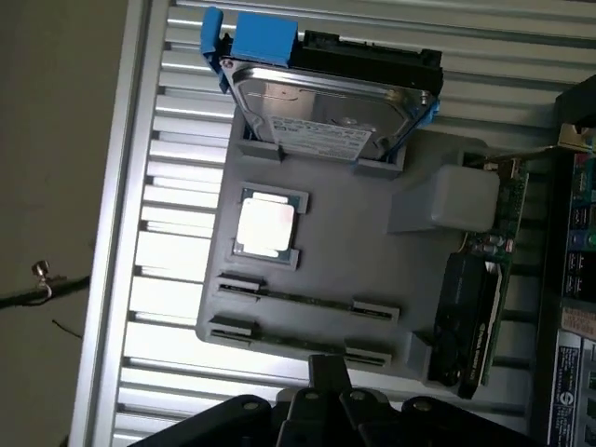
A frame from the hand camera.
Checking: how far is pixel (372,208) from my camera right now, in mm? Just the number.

306

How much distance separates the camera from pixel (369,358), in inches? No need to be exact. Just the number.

11

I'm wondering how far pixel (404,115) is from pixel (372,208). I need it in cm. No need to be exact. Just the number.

13

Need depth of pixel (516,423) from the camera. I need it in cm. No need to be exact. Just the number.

31

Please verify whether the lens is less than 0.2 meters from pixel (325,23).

No.

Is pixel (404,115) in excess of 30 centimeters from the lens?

No.

